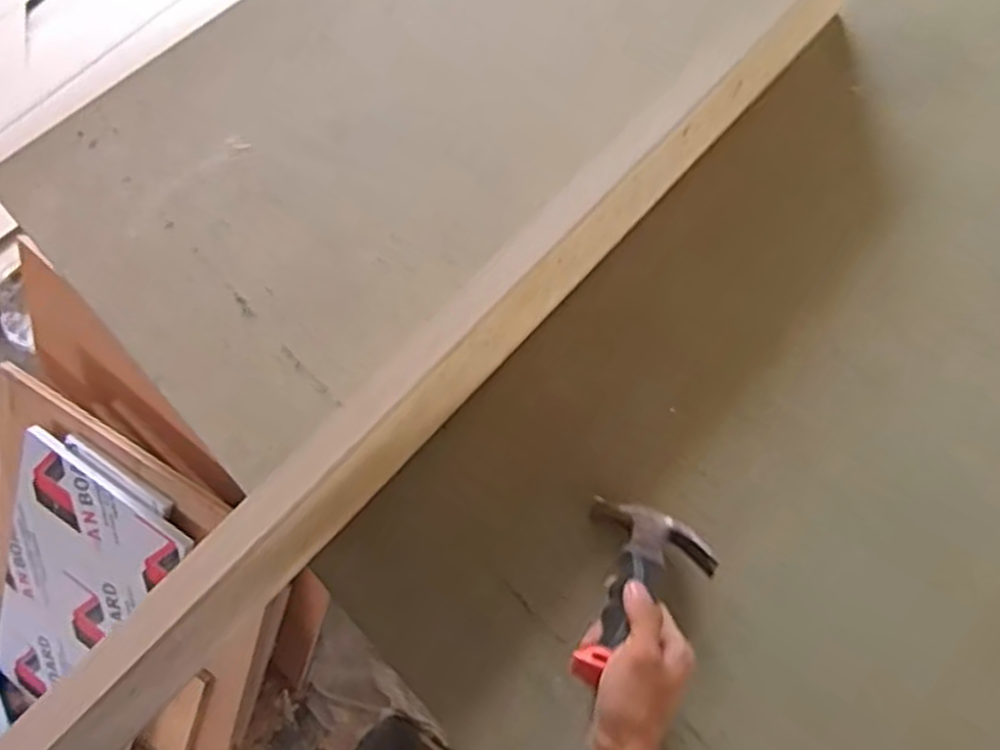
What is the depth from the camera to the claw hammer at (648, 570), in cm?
59.1
